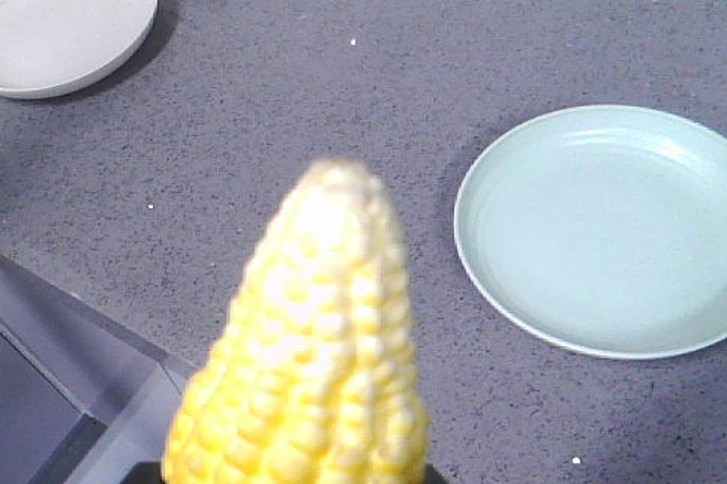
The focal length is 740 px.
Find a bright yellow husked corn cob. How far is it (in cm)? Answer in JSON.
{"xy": [299, 435], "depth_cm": 9.8}
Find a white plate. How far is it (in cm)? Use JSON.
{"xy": [612, 221], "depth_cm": 49.4}
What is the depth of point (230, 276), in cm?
52.8
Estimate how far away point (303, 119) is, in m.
0.593
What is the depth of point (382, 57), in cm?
61.4
